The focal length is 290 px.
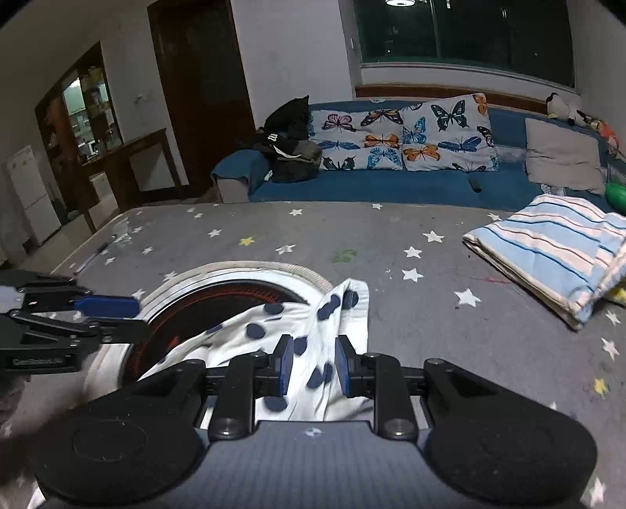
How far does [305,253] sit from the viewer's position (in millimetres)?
392

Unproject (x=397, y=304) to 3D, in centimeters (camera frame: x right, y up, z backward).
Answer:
(8.7, -3.6, -29.3)

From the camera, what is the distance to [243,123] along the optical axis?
213.2cm

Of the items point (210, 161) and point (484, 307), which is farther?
point (210, 161)

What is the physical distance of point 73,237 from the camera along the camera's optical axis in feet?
8.48

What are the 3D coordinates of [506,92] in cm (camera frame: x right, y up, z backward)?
(157.7, 145.0, -164.0)

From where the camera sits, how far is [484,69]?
5.360ft

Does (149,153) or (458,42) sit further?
(149,153)

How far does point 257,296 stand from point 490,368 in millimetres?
264

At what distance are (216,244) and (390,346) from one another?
318 millimetres

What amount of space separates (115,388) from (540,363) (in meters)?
0.43

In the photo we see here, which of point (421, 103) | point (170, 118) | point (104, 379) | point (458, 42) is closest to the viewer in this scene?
point (104, 379)

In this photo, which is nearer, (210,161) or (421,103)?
(421,103)

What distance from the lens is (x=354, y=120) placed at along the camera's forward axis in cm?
161.5

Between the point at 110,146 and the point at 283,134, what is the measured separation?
2033 mm

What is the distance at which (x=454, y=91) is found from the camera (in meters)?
1.66

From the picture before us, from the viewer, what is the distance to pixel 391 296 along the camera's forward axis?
30.5 centimetres

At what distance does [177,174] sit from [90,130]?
170.8 cm

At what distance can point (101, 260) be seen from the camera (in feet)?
1.58

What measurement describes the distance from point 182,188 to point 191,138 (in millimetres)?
539

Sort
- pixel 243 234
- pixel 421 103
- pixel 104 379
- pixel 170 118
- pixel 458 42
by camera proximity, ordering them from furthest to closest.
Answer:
pixel 170 118
pixel 458 42
pixel 421 103
pixel 243 234
pixel 104 379

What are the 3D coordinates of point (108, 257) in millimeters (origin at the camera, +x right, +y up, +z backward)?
(-421, 27, -487)

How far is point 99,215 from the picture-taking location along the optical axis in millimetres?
2744
